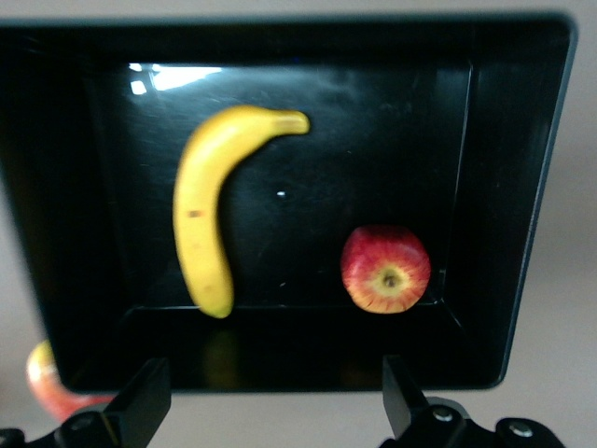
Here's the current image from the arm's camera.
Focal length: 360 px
end effector tip to the apple at column 384, row 263 distance: 13.1 centimeters.
end-effector offset to the banana: Left: 3.6 centimeters, up: 12.3 centimeters, forward: 10.9 centimeters.
